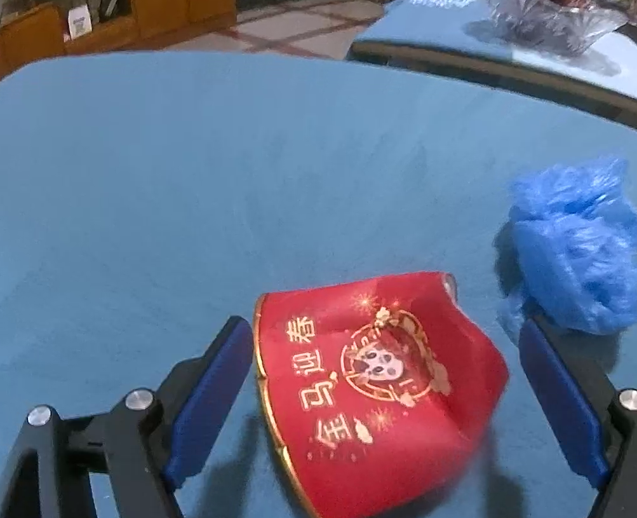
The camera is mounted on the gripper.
the crumpled blue plastic bag at 575,243 to the crushed red paper cup at 385,389 straight line (metres): 0.10
the crumpled blue plastic bag at 575,243 range from camera (metres): 0.14
lens-to-crushed red paper cup at 385,389 distance (metres): 0.12
front-most of the blue tablecloth at 131,218, pixel 302,397: pixel 302,397
pixel 418,234 z distance from camera (metres): 0.21
viewer distance to pixel 213,163 (metres): 0.27
the blue tablecloth at 131,218–pixel 213,163 distance (metres): 0.07
